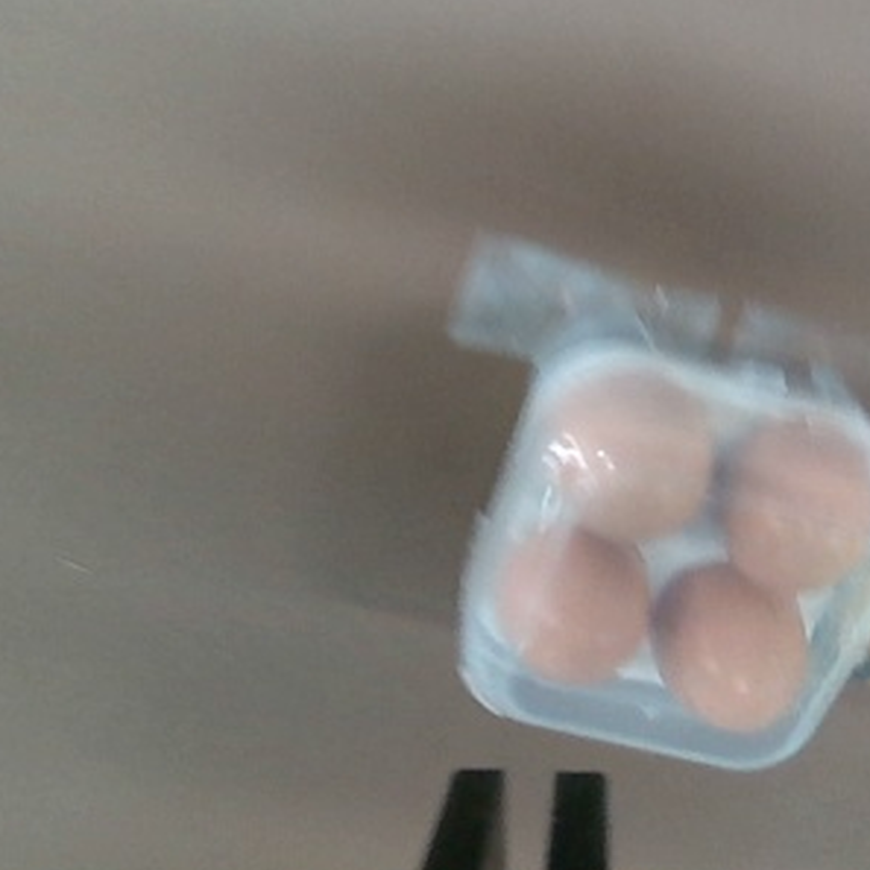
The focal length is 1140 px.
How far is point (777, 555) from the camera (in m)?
0.293
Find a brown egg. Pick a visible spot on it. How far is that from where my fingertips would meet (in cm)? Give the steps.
Where the fingertips would meet: pixel (526, 840), depth ≈ 16.4 cm
Brown egg: pixel (727, 640), depth ≈ 29.3 cm
Ahead = object depth − fingertip depth = 29.3 − 16.4 = 12.9 cm
Right of the fingertips ≈ 4.4 cm
Down from the fingertips ≈ -0.3 cm
Total distance = √(ahead² + right² + down²) = √(12.9² + 4.4² + (-0.3)²) = 13.6 cm
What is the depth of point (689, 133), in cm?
29.3
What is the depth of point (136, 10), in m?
0.269
